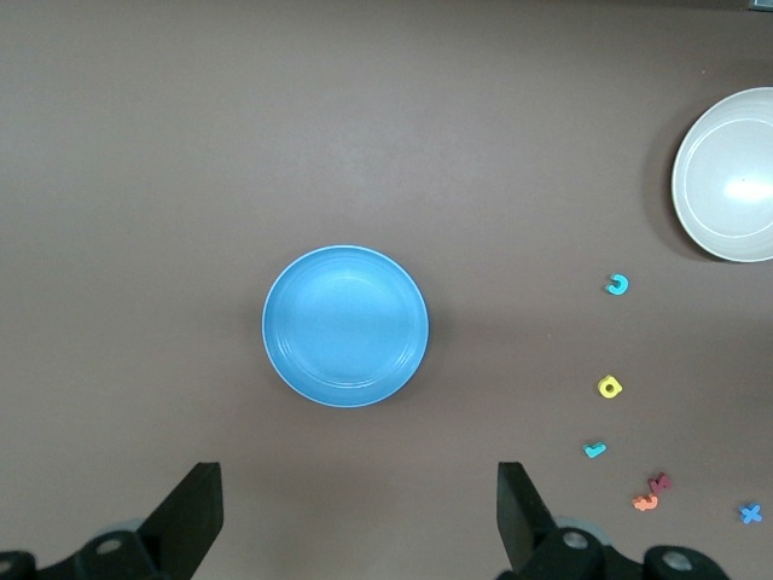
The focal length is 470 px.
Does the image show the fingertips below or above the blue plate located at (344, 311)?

The fingertips appear below the blue plate located at (344, 311) in the image.

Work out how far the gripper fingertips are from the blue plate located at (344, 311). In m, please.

0.42 m away.

